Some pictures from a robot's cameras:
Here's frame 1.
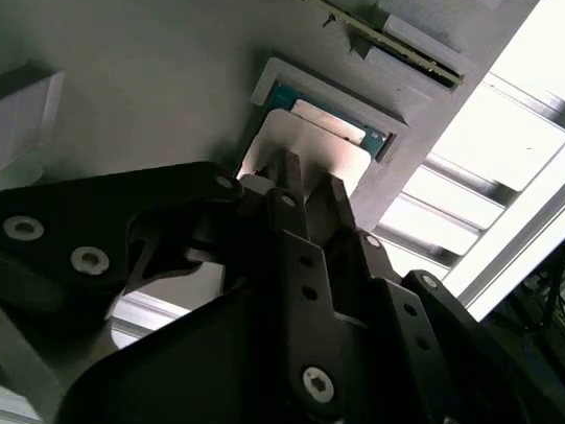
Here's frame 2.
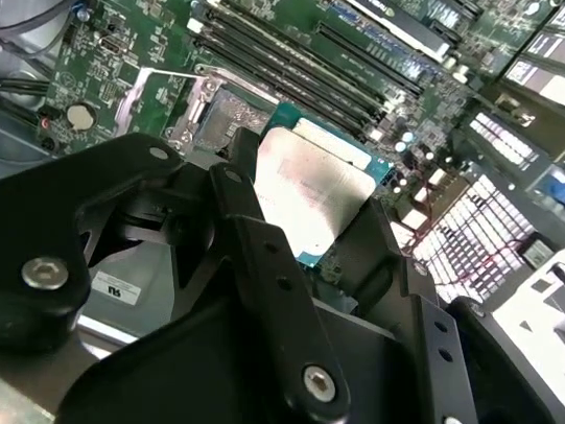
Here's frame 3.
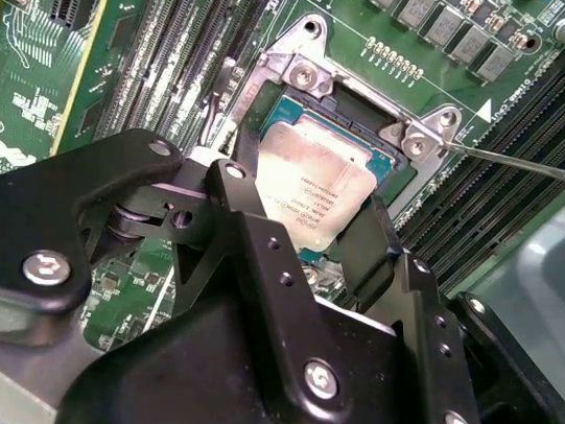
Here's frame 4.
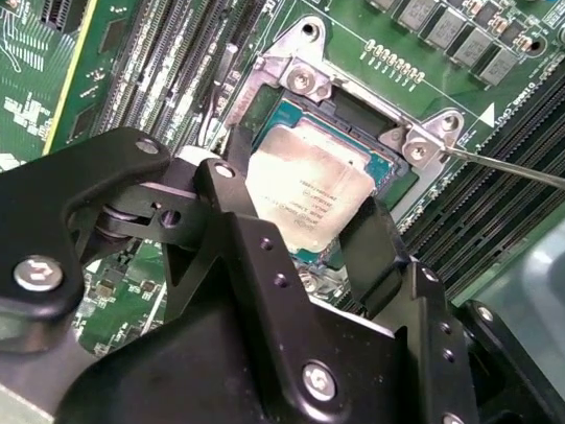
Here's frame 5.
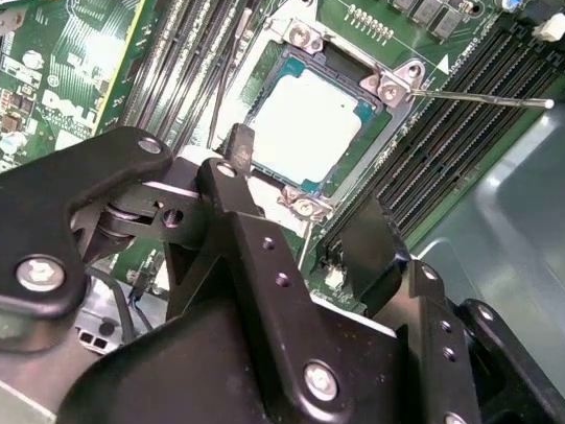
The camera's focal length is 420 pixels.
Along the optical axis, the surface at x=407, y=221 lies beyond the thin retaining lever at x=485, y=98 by 84 millimeters.
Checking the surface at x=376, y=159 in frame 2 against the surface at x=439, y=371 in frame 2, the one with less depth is the surface at x=439, y=371 in frame 2.
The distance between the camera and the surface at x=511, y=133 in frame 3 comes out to 146 millimeters.
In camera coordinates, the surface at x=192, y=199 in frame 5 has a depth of 104 millimeters.
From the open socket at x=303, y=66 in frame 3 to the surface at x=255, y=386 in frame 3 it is 100 millimeters.
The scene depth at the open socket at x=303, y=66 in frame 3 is 132 millimeters.
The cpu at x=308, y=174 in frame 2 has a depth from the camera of 147 millimeters.
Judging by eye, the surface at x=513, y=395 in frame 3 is 98 millimeters from the camera.
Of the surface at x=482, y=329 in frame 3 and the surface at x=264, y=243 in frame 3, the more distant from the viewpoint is the surface at x=482, y=329 in frame 3.
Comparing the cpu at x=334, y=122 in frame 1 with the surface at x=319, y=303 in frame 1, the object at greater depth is the cpu at x=334, y=122 in frame 1.
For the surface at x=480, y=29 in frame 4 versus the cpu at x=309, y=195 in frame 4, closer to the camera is the surface at x=480, y=29 in frame 4.
